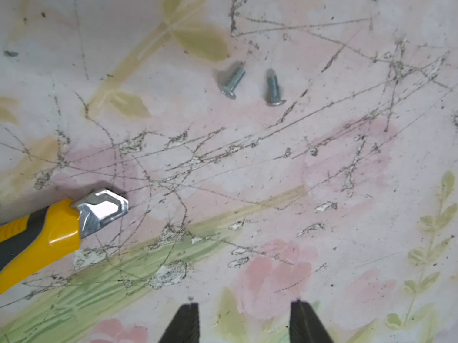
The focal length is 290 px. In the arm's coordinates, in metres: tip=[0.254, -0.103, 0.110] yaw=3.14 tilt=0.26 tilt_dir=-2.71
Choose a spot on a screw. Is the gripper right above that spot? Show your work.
Screw: at (228, 88)
Going straight down, the gripper lands at: (208, 185)
Error right in the picture ~ 0.013 m
Error up in the picture ~ 0.056 m
Picture right, in the arm's axes = (cos(yaw), sin(yaw)) = (cos(3.14), sin(3.14)) = (-1.000, 0.002)
Picture up, in the arm's axes = (-sin(yaw), cos(yaw)) = (-0.002, -1.000)
Move = error right * picture right + error up * picture up = 0.013 * (-1.000, 0.002) + 0.056 * (-0.002, -1.000) = (-0.013, -0.056) m
Goal = tip + move = (0.254, -0.103) + (-0.013, -0.056) = (0.241, -0.159) m
Length of the move = sqrt((-0.013)**2 + (-0.056)**2) = 0.057 m
Lined up (within 0.02 m)? 0.057 >= 0.02, so no
